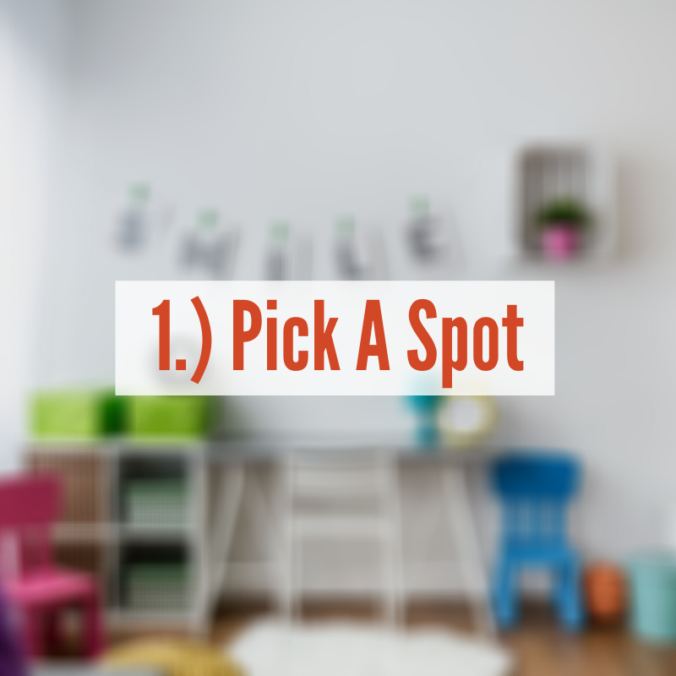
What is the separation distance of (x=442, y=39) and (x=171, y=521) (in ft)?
7.53

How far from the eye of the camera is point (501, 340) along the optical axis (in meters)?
3.87

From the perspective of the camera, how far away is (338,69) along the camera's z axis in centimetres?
391

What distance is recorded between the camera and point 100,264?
3920 millimetres

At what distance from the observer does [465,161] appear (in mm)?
3873

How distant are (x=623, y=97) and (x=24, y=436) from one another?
2846 mm

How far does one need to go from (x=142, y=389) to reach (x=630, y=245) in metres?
2.13

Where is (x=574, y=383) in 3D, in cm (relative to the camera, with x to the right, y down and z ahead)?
(100, 19, 385)

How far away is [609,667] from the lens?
3064 millimetres

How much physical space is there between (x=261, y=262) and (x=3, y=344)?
110 cm

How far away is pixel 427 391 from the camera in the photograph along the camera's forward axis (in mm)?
3717

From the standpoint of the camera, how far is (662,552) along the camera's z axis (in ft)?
12.3

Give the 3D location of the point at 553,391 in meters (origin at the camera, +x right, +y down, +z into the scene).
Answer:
(0.91, 0.23, 3.85)

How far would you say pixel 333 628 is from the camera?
347 centimetres

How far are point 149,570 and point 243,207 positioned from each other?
154 cm

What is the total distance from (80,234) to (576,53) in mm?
2258

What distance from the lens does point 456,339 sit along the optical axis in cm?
386

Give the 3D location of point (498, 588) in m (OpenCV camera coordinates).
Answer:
(0.64, 1.00, 3.62)
